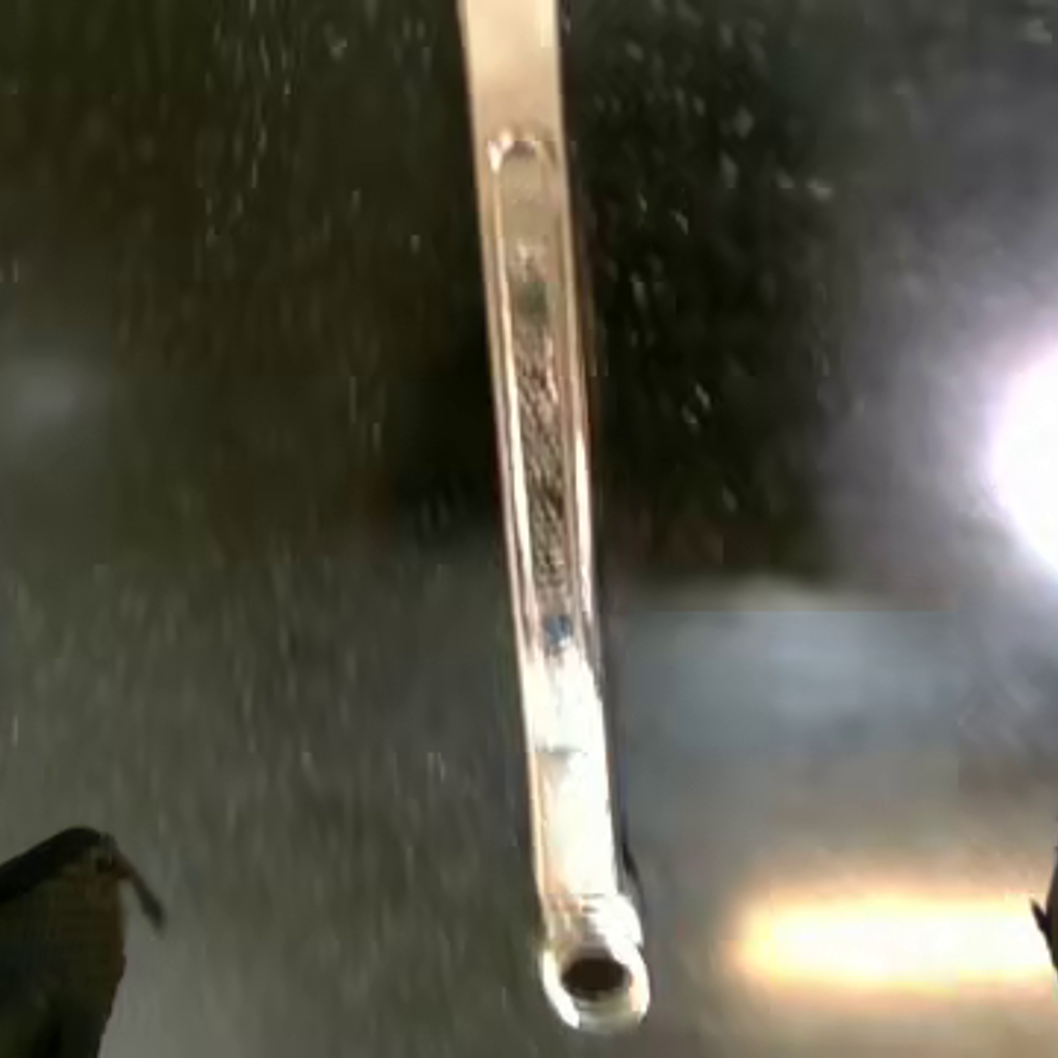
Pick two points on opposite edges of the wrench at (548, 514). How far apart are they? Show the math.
Actual span ≈ 1.3 cm
Endpoints: (505, 518), (593, 510)
Span in the image = √((593 - 505)² + (518 - 510)²) = 88 px
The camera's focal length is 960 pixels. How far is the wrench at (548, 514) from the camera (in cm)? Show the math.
Distance = focal length · actual span / span in the image = 960 · 1.3 / 88 = 14.2 cm
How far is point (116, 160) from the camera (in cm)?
13.7
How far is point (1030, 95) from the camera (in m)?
0.119
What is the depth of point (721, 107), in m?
0.124
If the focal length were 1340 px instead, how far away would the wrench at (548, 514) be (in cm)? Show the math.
Distance = focal length · actual span / span in the image = 1340 · 1.3 / 88 = 19.8 cm
